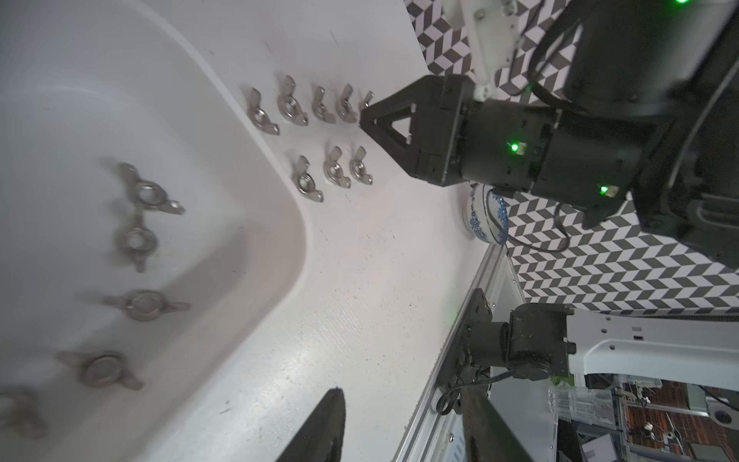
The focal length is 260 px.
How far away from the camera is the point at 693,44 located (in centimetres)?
11.5

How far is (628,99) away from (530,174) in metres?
0.06

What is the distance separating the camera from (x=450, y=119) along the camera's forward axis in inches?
6.92

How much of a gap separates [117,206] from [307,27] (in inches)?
9.05

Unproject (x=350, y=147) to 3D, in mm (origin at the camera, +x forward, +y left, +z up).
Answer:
(286, 40, 100)

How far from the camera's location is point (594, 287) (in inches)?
21.72

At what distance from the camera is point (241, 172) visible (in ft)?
0.53

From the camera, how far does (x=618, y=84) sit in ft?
0.43

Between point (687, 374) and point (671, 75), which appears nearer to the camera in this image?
point (671, 75)

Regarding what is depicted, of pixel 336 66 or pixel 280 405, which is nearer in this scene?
pixel 280 405

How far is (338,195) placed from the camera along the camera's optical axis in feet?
0.87

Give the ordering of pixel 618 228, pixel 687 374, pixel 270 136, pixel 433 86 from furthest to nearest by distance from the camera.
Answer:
pixel 618 228 > pixel 687 374 > pixel 270 136 > pixel 433 86

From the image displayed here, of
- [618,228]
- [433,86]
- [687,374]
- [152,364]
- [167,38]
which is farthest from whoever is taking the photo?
[618,228]

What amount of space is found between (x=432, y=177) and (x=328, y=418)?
0.16 meters

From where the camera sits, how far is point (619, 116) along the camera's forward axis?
13.7 cm

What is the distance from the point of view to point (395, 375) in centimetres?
29.3

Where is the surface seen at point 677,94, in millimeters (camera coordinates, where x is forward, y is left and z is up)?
(129, -144, 71)

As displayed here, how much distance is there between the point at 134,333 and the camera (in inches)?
5.47

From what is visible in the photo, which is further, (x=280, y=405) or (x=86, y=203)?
(x=280, y=405)

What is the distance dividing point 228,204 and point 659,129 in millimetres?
263

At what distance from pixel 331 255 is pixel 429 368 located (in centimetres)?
20.2

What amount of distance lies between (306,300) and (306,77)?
0.20 metres

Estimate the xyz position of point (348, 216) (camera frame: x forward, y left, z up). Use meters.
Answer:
(0.271, 0.040, 0.026)
